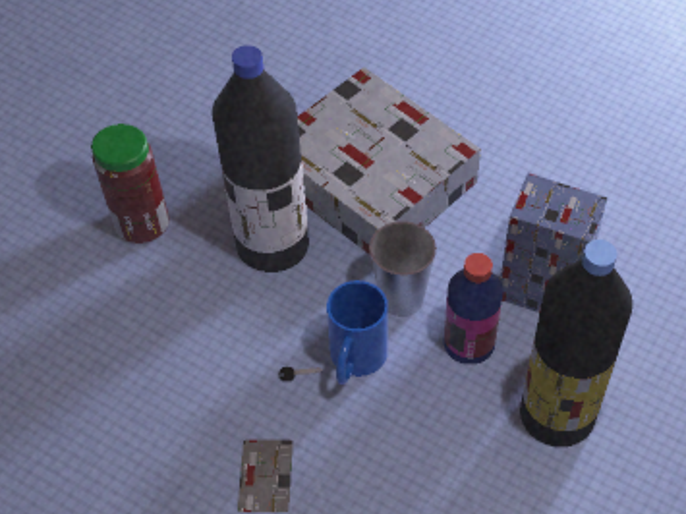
### Tell me how far it is between the point at column 256, row 180 and the mug at column 358, row 344. Report lengths in meters. Answer in JSON.
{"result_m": 0.21}

### Now determine: the cup at column 402, row 256 or the bottle at column 574, row 346, which is farther from the camera? Answer in JSON.
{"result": "cup"}

### Can you measure the point at column 449, row 157 to the cup at column 402, row 256? Report lengths in meters. Answer in JSON.
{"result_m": 0.15}

### How far is the point at column 634, row 304 from where the picture was taken? Report lengths in meters. Answer in JSON.
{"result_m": 1.39}

### How far back from the lens is the point at column 256, row 180? Report lengths in meters. Answer in JSON.
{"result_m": 1.29}

### Range to the mug at column 358, row 344? Report lengths in meters. Answer in JSON.
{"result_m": 1.29}

### Any idea how far the bottle at column 574, row 346 is from the point at column 234, row 205? Report lengths in meters. Answer in JSON.
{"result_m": 0.44}

### From the viewpoint of this shot, is the point at column 234, row 205 under 0.8m away? Answer in JSON.
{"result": false}

